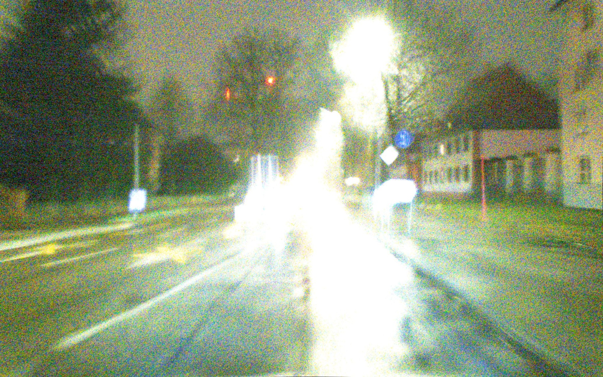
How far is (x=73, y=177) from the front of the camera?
96.6 feet

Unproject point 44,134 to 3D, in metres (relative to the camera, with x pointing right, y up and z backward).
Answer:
(-13.59, 2.52, -26.34)

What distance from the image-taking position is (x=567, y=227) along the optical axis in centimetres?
1599

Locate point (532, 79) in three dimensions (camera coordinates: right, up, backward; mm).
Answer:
(22890, 10228, -51297)

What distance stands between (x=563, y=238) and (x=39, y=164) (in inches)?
1015

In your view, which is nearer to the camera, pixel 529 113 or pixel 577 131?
pixel 577 131

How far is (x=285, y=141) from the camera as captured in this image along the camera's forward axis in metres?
25.0

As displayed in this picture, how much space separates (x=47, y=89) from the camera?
29316 mm

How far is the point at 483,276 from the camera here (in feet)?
29.3

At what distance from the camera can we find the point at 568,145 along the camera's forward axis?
101 ft

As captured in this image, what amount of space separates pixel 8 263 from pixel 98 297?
4354 mm

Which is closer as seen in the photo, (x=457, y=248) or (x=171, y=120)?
(x=457, y=248)

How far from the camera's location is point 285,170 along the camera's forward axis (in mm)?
24997

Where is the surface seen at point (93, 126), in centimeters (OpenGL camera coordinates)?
(-1239, 328, -2949)

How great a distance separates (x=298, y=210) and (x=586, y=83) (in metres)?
18.0

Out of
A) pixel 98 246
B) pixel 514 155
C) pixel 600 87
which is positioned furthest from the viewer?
pixel 514 155

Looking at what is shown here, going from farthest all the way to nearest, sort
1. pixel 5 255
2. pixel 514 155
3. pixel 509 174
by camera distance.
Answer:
pixel 514 155, pixel 509 174, pixel 5 255

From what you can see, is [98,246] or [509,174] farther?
[509,174]

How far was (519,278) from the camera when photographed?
8.76 meters

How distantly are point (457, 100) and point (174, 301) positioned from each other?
15.6 metres

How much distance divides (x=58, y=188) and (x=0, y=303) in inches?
882

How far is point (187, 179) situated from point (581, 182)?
39808 mm

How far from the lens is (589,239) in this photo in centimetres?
1325
